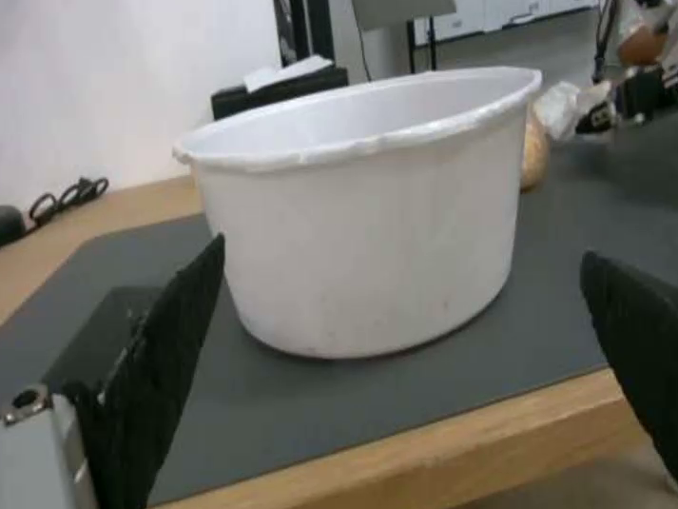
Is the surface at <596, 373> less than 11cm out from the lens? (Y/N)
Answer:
N
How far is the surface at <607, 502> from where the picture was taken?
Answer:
around 107.0cm
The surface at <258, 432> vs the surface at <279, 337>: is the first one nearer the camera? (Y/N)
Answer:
Y
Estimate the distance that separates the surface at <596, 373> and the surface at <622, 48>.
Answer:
around 201.7cm
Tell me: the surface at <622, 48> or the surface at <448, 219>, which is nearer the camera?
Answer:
the surface at <448, 219>
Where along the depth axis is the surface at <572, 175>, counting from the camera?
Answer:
around 45.5cm
